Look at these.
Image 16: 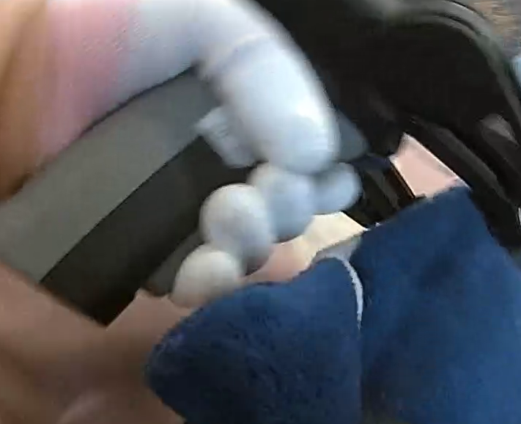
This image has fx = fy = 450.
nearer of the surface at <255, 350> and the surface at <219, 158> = surface at <255, 350>
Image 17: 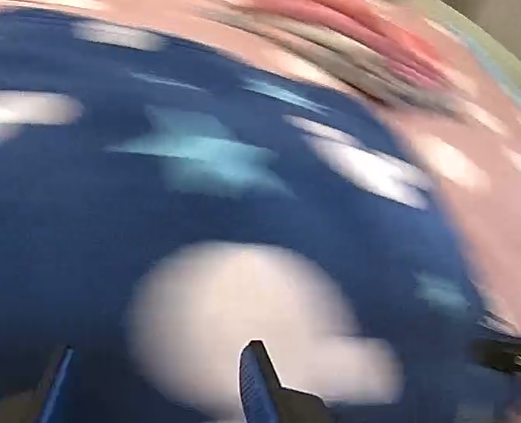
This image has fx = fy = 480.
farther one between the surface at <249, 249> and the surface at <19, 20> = surface at <19, 20>
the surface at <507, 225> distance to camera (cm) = 44.1
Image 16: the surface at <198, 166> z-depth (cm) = 10.5
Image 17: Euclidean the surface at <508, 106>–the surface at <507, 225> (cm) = 51.3
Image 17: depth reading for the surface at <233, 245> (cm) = 17.2
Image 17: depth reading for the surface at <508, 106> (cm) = 83.7
